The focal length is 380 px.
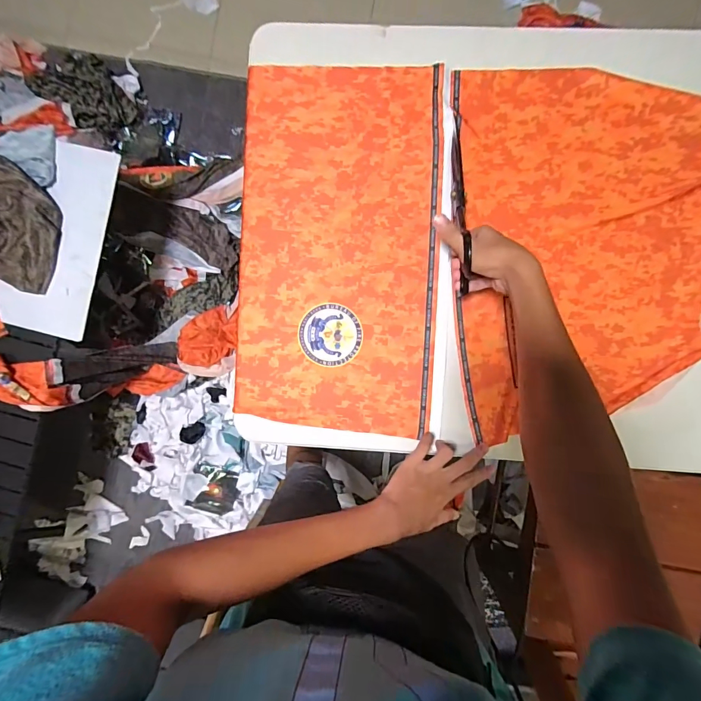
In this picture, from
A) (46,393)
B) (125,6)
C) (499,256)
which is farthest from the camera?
(125,6)

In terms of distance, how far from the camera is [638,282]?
52.7 centimetres

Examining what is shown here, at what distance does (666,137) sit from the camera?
51.4cm

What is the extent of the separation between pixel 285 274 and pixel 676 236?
0.543 metres

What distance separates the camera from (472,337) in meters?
0.536

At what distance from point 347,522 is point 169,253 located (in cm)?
110.1

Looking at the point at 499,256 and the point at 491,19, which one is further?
the point at 491,19

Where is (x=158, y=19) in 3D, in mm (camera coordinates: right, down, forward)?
(-635, -1095, 1265)

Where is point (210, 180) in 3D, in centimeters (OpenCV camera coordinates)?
(-44.0, -53.5, 120.0)

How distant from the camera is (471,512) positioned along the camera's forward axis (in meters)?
1.262

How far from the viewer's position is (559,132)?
52.0 centimetres

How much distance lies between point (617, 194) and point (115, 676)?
2.321ft

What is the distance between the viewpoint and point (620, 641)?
212 millimetres

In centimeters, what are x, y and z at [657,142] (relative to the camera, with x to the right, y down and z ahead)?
(41.4, -28.0, 51.4)

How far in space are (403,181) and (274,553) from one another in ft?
1.586

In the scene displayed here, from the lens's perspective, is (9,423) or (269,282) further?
(9,423)

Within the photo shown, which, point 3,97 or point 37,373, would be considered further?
point 3,97

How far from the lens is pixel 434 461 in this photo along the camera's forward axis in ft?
1.622

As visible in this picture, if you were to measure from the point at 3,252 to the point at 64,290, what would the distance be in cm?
14.7

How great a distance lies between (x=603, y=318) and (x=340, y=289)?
14.42 inches

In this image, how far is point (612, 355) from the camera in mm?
526

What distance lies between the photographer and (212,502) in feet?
4.275

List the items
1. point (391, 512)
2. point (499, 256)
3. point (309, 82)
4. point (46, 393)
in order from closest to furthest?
point (499, 256) < point (391, 512) < point (309, 82) < point (46, 393)
